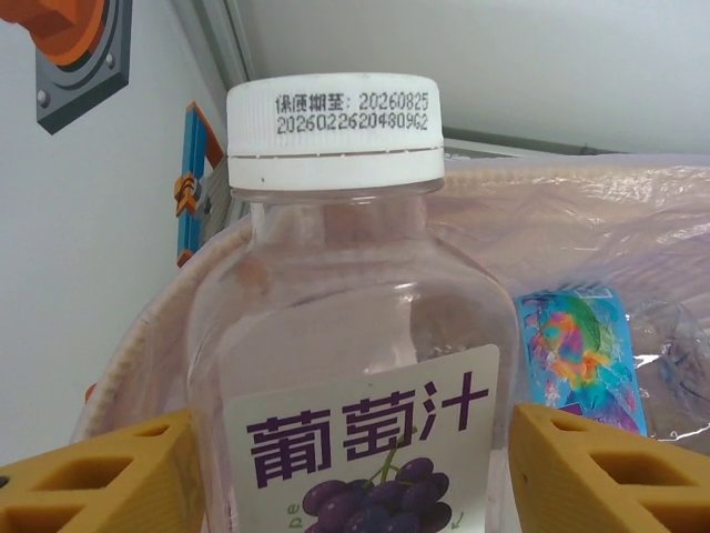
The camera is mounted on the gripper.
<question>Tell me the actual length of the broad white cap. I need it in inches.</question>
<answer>about 1.5 inches</answer>
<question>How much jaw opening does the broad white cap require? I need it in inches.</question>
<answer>about 0.7 inches</answer>
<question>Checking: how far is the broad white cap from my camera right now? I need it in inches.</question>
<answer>about 2.7 inches</answer>
